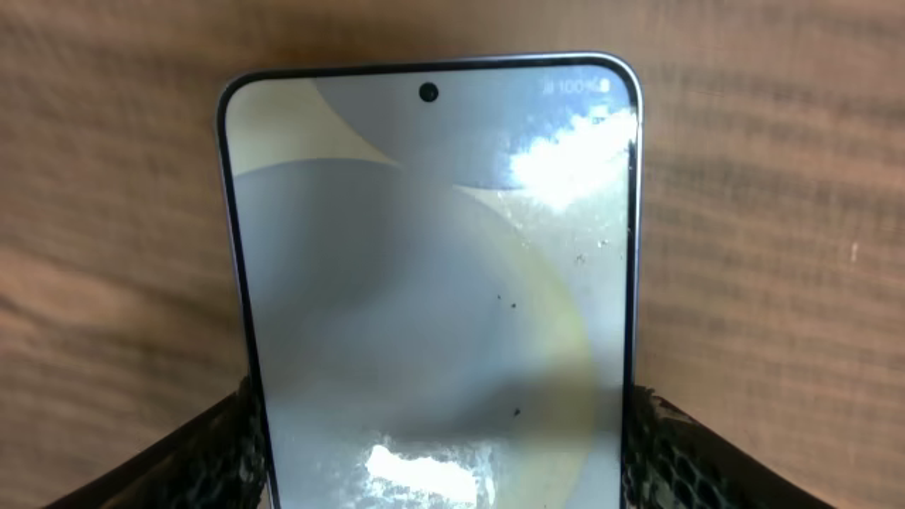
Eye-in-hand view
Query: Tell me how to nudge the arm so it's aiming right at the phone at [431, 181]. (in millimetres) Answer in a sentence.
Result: Correction is 3 millimetres left and 47 millimetres up.
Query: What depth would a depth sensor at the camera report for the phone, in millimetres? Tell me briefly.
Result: 85 millimetres from the camera.
